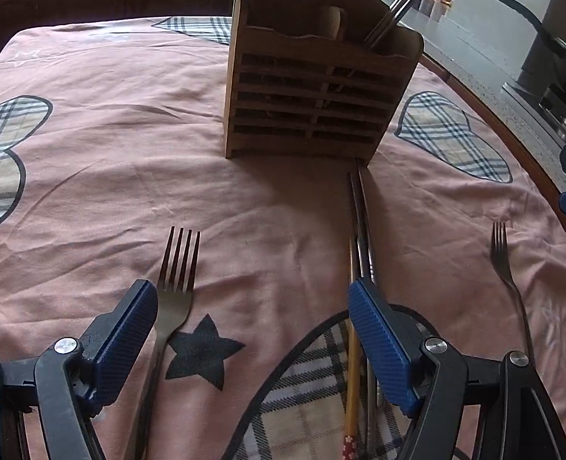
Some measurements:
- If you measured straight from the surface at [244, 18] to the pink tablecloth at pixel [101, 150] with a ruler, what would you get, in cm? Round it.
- 16 cm
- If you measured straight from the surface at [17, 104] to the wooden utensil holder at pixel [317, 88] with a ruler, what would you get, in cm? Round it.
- 32 cm
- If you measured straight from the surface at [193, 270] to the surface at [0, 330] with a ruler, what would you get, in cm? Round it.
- 13 cm
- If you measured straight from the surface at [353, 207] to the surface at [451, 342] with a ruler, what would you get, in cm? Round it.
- 13 cm
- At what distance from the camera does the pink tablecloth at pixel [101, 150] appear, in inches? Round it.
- 9 in
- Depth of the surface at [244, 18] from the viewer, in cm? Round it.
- 17 cm
